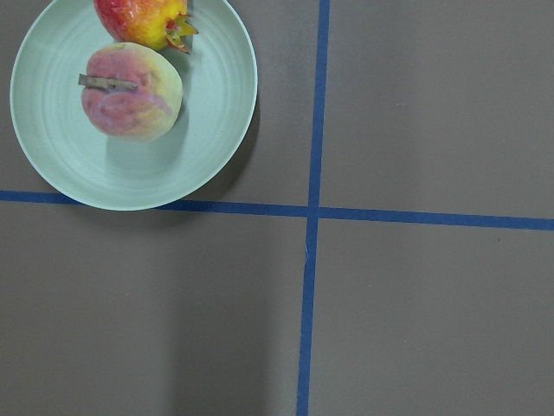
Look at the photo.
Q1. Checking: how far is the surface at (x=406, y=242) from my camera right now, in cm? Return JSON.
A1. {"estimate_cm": 36.7}

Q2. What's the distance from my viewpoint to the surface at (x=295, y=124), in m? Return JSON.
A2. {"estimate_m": 0.382}

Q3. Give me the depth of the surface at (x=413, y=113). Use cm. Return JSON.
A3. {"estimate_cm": 37.7}

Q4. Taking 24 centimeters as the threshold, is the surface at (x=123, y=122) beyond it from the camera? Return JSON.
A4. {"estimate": true}

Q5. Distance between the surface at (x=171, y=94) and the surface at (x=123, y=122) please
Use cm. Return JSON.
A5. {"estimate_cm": 4.7}

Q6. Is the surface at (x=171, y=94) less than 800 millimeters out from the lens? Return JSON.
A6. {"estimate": true}

